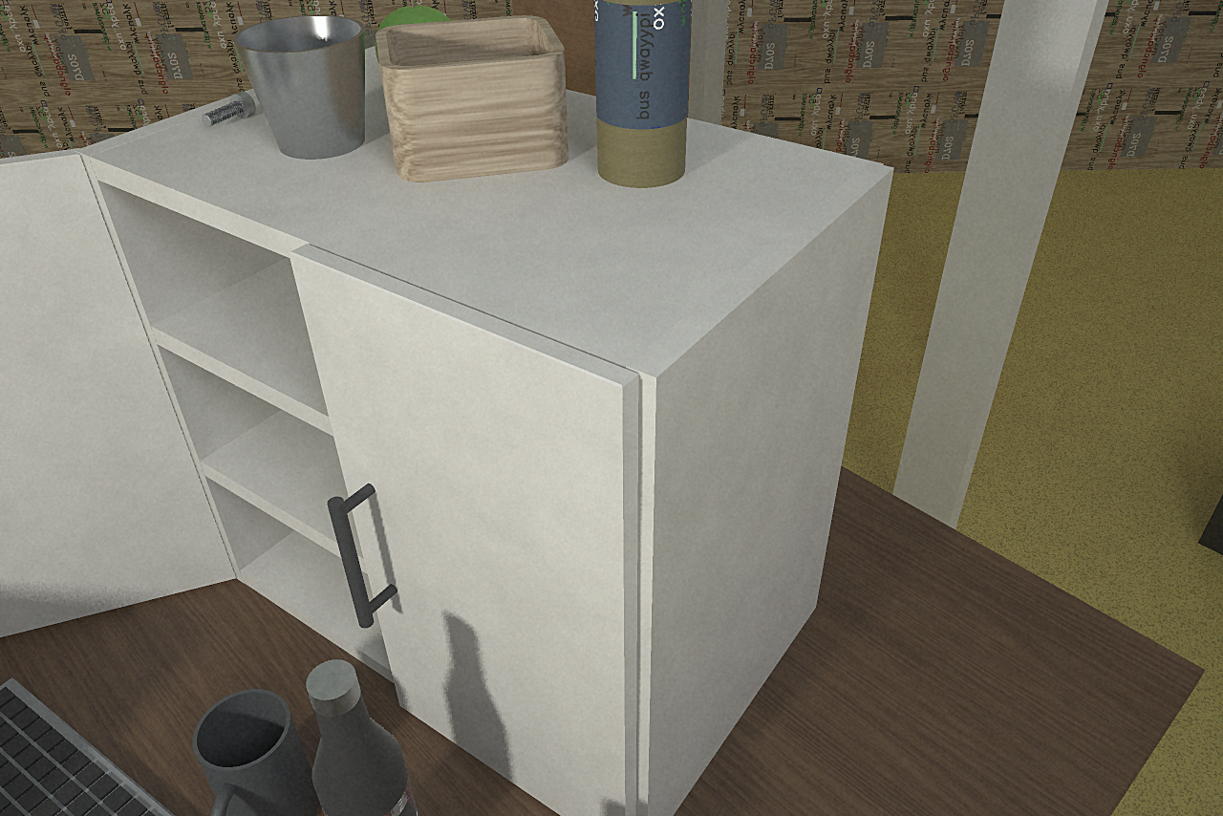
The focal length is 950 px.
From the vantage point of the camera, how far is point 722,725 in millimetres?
786

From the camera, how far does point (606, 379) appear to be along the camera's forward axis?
457 millimetres

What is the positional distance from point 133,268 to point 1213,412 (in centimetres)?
223.1

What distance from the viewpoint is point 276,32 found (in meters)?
0.678

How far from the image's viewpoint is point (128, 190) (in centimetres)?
67.4

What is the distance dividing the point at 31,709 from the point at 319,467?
1.048 ft

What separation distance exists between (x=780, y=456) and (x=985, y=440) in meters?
1.575

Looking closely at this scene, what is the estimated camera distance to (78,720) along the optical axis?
32.72 inches

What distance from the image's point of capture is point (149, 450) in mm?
842

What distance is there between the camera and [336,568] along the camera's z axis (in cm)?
94.7

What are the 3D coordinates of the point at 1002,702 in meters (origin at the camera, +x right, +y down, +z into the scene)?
(0.344, 0.259, 0.834)

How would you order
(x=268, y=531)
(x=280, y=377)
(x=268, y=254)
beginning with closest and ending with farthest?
(x=280, y=377), (x=268, y=254), (x=268, y=531)

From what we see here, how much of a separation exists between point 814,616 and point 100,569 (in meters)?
0.679

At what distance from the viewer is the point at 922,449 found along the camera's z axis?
1.634 m

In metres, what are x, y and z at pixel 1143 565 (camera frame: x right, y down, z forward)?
(0.996, 0.294, 1.777)

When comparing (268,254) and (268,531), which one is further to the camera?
(268,531)

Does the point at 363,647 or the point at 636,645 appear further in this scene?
the point at 363,647
